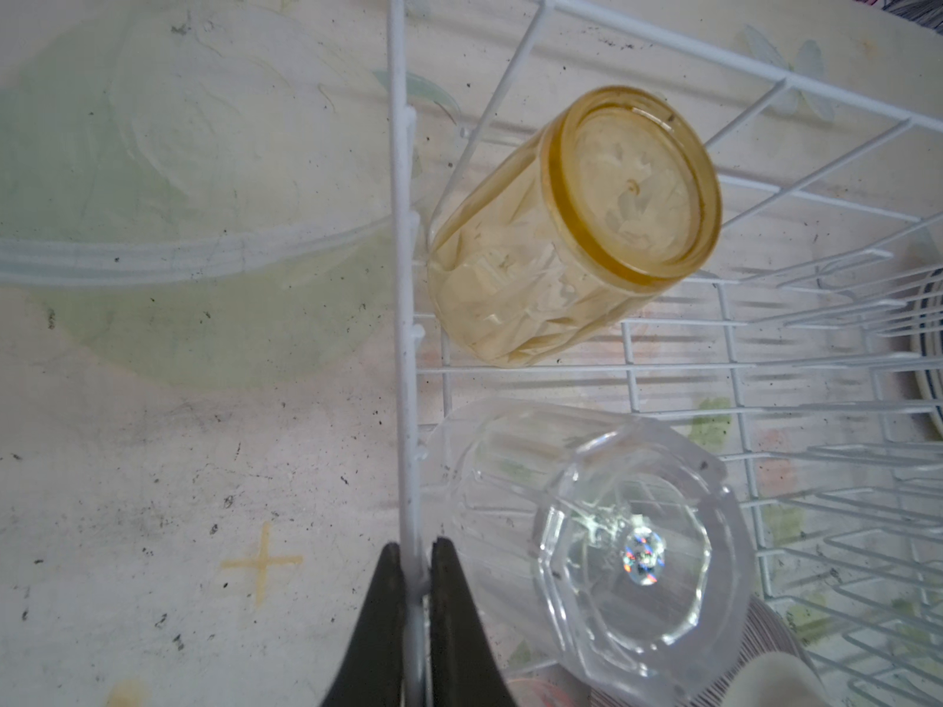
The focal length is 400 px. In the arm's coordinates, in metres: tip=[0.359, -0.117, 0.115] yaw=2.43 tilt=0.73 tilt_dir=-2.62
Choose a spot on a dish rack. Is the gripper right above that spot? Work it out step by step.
Dish rack: at (876, 536)
Spot straight below the gripper: (416, 570)
Error right in the picture ≈ 0.388 m
Error up in the picture ≈ -0.044 m (as if seen from straight overhead; perspective puts the point's pixel above the landing spot)
Picture right, in the arm's axes = (cos(yaw), sin(yaw)) = (cos(2.43), sin(2.43)) = (-0.757, 0.653)
Picture up, in the arm's axes = (-sin(yaw), cos(yaw)) = (-0.653, -0.757)
Move = error right * picture right + error up * picture up = 0.388 * (-0.757, 0.653) + (-0.044) * (-0.653, -0.757) = (-0.265, 0.287) m
Goal = tip + move = (0.359, -0.117) + (-0.265, 0.287) = (0.094, 0.170) m
Distance to move = sqrt((-0.265)^2 + 0.287^2) = 0.391 m
Lined up (within 0.02 m)? 0.391 >= 0.02, so no
